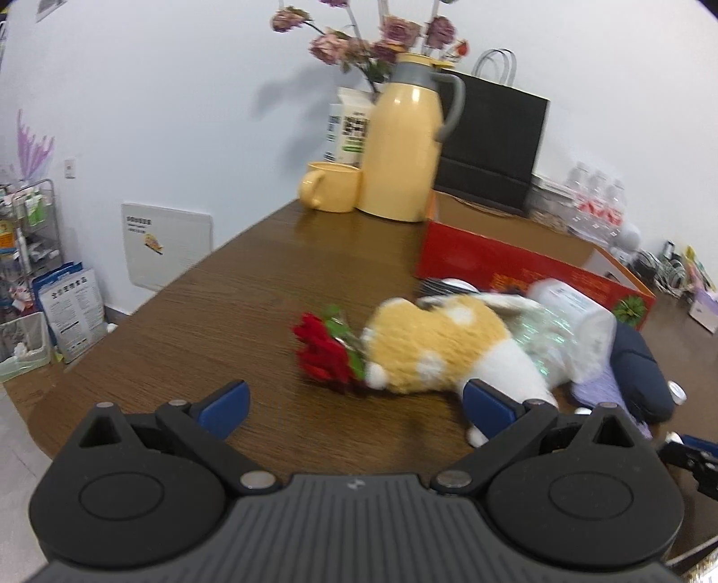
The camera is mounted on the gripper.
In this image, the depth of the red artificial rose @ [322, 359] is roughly 19 cm.
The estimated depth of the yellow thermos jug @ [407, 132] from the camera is 51 cm.
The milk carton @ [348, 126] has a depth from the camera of 59 cm.
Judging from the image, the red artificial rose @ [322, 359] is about 4 cm long.
